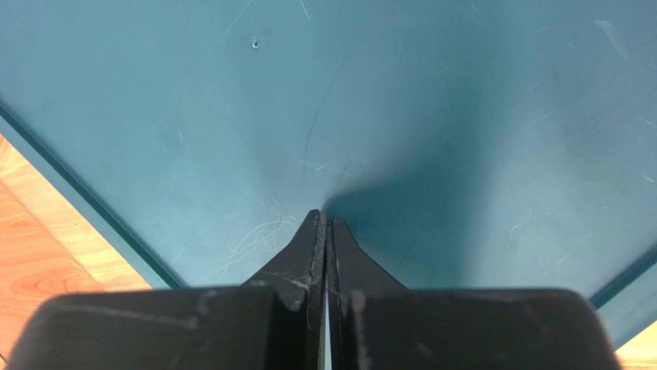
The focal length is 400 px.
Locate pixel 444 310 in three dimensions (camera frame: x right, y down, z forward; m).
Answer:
(0.010, 0.011, 0.033)

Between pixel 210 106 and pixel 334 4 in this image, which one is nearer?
pixel 334 4

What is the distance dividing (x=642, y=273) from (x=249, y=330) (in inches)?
5.48

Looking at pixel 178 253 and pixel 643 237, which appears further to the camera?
pixel 178 253

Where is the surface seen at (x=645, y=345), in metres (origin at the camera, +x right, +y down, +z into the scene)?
(0.219, 0.111, 0.268)

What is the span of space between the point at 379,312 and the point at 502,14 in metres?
0.120

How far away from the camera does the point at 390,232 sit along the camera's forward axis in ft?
0.470

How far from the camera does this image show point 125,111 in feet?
0.554

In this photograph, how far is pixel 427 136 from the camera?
13.4 centimetres

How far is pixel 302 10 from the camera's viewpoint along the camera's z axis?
141mm

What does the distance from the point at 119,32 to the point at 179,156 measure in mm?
57

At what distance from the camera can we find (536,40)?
4.71 inches

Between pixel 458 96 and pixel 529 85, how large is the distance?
0.022m

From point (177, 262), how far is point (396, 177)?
103 mm

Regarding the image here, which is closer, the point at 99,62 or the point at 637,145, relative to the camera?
the point at 637,145

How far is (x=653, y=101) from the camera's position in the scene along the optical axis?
0.113m

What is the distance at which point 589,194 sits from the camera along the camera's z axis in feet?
0.401

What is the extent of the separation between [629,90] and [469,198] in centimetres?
5.7

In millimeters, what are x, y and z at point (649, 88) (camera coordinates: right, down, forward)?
(95, -29, 113)

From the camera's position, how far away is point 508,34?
4.79 inches

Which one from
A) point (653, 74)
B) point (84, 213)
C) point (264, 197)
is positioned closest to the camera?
point (653, 74)

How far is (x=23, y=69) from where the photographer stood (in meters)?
0.183

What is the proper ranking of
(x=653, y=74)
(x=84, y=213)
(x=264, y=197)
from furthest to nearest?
(x=84, y=213) > (x=264, y=197) > (x=653, y=74)
